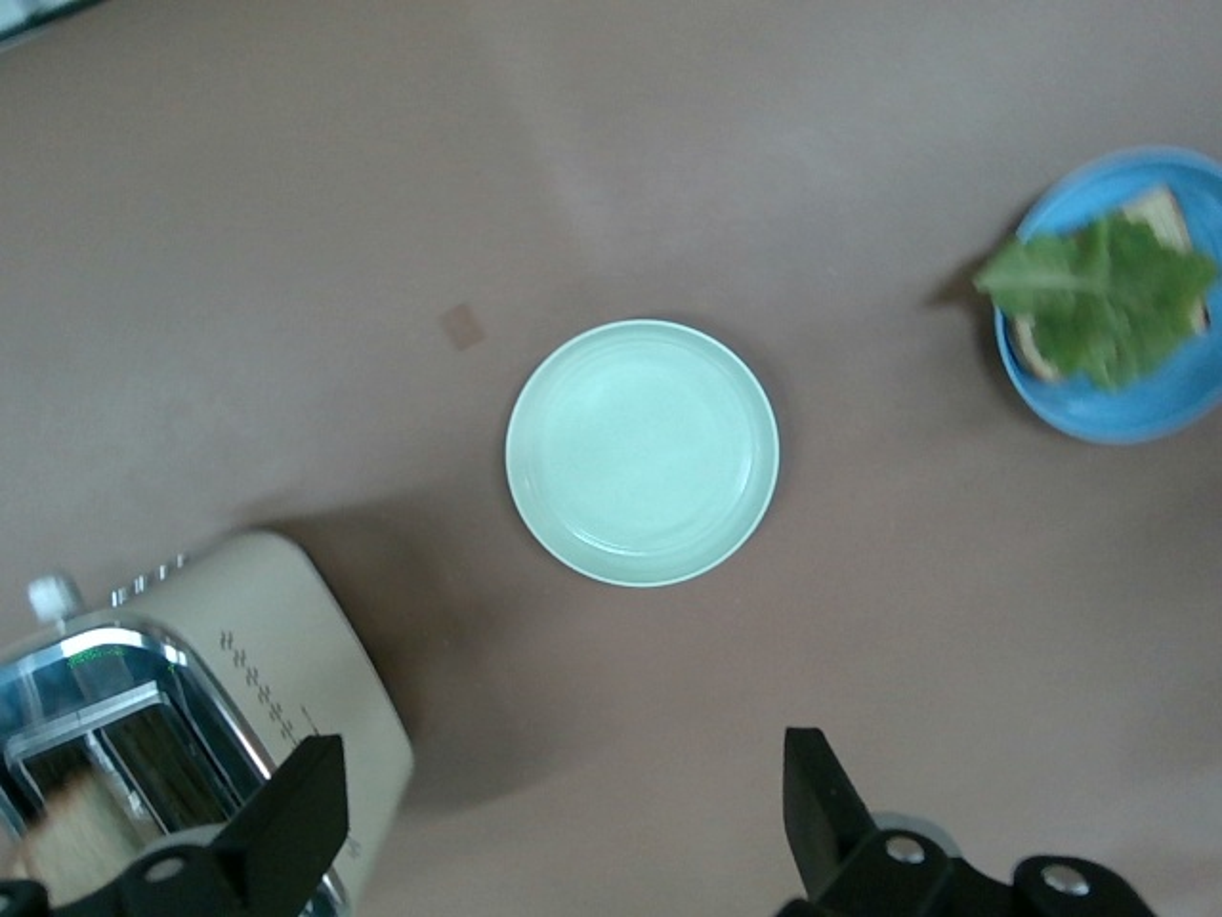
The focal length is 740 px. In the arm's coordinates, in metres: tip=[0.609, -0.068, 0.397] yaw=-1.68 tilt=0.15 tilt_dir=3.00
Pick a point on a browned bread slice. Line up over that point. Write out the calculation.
Browned bread slice: at (67, 824)
Where the gripper would land: (604, 426)
Gap right in the image ~ -0.299 m
Gap up in the image ~ -0.181 m
Image right, in the arm's axes = (cos(yaw), sin(yaw)) = (cos(-1.68), sin(-1.68)) = (-0.109, -0.994)
Image up, in the arm's axes = (-sin(yaw), cos(yaw)) = (0.994, -0.109)
Move = gap right * image right + gap up * image up = -0.299 * (-0.109, -0.994) + (-0.181) * (0.994, -0.109) = (-0.147, 0.317) m
New position = tip + move = (0.609, -0.068) + (-0.147, 0.317) = (0.462, 0.249) m
Length of the move = sqrt((-0.147)**2 + 0.317**2) = 0.349 m
Lined up to begin with (within 0.02 m)? 0.349 >= 0.02, so no
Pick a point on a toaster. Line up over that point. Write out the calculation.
Toaster: at (210, 709)
Where the gripper would land: (604, 426)
Gap right in the image ~ -0.221 m
Gap up in the image ~ -0.124 m
Image right, in the arm's axes = (cos(yaw), sin(yaw)) = (cos(-1.68), sin(-1.68)) = (-0.109, -0.994)
Image up, in the arm's axes = (-sin(yaw), cos(yaw)) = (0.994, -0.109)
Move = gap right * image right + gap up * image up = -0.221 * (-0.109, -0.994) + (-0.124) * (0.994, -0.109) = (-0.099, 0.233) m
New position = tip + move = (0.609, -0.068) + (-0.099, 0.233) = (0.510, 0.165) m
Length of the move = sqrt((-0.099)**2 + 0.233**2) = 0.253 m
Lined up to begin with (within 0.02 m)? 0.253 >= 0.02, so no
